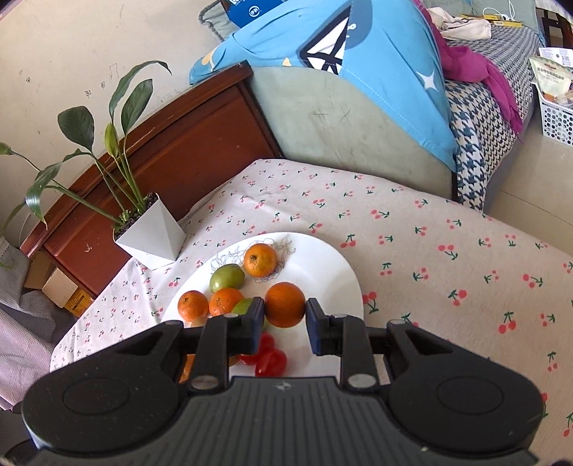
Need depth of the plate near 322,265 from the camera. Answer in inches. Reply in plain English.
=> The plate near 322,265 has a depth from the camera of 8.8 in.
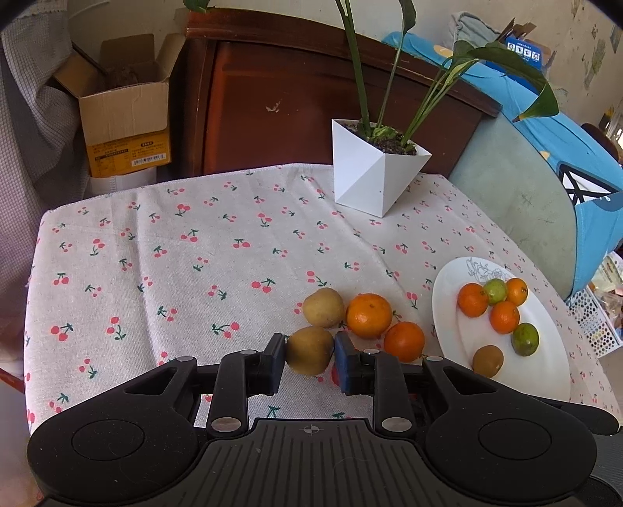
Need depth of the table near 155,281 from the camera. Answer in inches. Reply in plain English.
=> The table near 155,281 has a depth from the camera of 7.4 in.
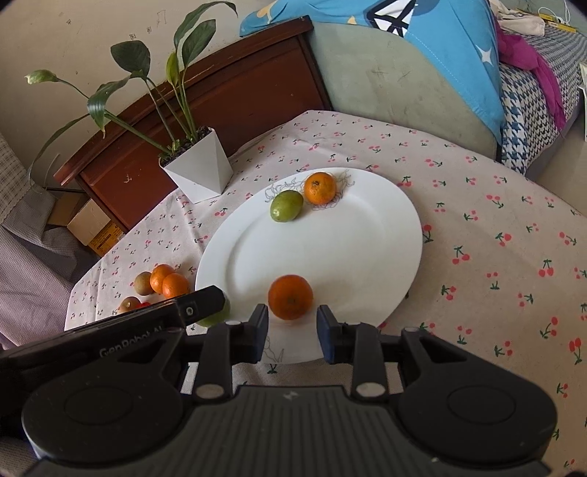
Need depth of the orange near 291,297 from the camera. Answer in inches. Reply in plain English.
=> The orange near 291,297 has a depth from the camera of 6.8 in.
